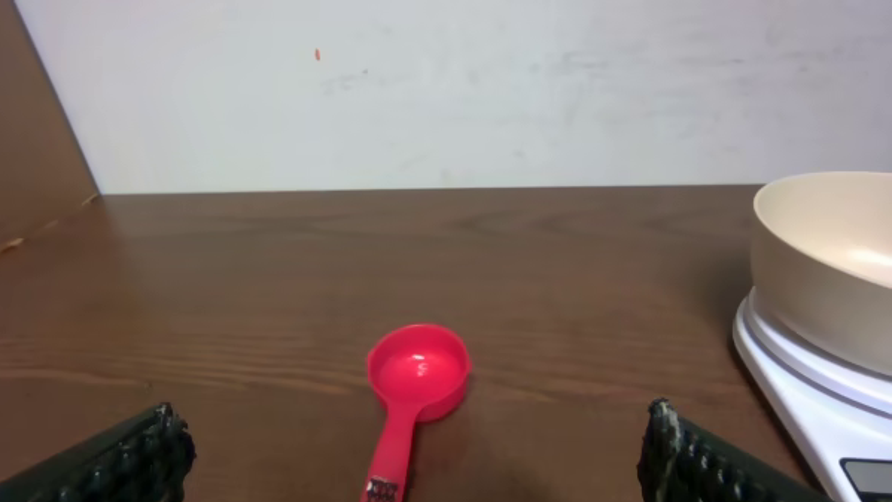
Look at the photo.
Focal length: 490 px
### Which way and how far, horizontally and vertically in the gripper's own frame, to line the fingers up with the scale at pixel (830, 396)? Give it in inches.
9.0in right, then 4.3in down

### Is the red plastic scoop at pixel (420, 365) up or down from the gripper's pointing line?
down

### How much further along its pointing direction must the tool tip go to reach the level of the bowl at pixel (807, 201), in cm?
25.1cm

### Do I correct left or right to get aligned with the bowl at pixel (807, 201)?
right

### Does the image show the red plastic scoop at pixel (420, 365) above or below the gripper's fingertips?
above

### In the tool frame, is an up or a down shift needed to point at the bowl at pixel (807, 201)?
down

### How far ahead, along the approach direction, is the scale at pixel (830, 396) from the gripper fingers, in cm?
13.8cm

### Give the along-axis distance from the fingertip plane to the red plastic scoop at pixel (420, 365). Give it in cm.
20.0cm

